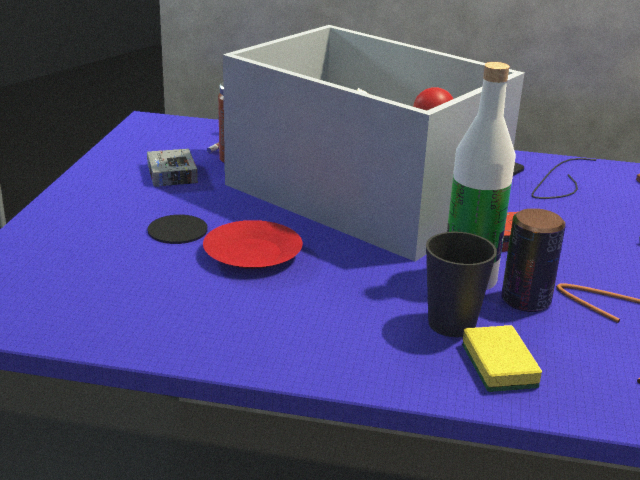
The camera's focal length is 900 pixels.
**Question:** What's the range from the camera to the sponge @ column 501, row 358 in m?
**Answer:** 1.03

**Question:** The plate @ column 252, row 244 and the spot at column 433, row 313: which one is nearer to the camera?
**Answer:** spot at column 433, row 313

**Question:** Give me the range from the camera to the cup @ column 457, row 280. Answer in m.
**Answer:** 1.06

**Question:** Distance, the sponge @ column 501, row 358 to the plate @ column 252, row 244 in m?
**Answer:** 0.43

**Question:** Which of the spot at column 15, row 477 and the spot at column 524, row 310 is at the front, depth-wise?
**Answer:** spot at column 524, row 310

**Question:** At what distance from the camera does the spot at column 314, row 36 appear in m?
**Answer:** 1.53

